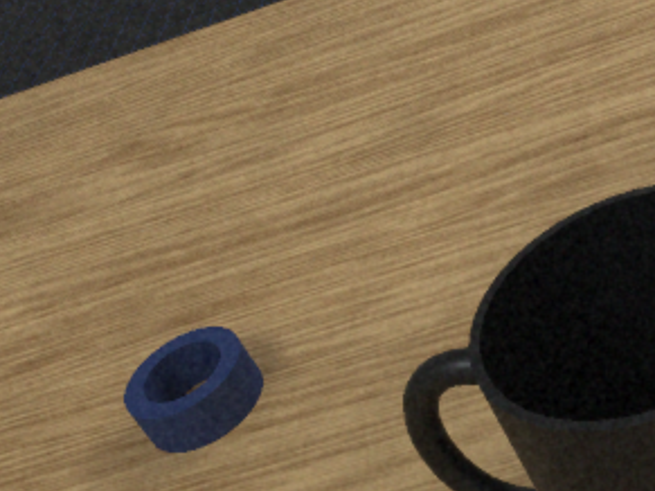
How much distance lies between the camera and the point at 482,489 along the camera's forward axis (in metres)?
0.390

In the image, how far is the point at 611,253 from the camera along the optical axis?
1.207 feet

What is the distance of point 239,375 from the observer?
52.6 centimetres

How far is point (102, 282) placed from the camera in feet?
2.166
